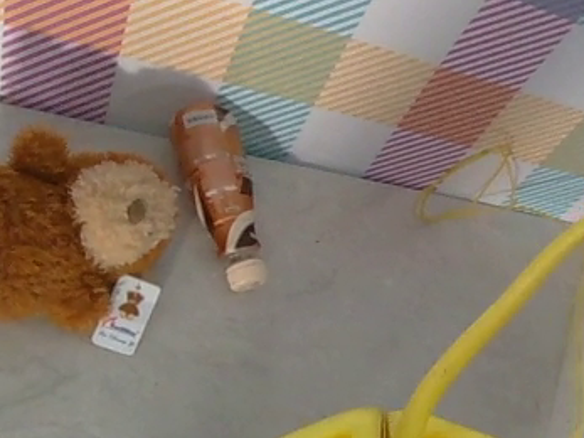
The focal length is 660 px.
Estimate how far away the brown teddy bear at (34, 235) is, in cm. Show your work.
Real size ≈ 13.0 cm
Edges: (25, 315), (47, 129)
Size in pixels = √((47 − 25)² + (315 − 129)²) = 187 px
Distance from the camera = focal length × real size / size in pixels = 660 × 13.0 / 187 = 45.9 cm
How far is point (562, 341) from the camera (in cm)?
69.9
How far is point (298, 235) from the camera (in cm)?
62.9
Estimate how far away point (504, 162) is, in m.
0.72
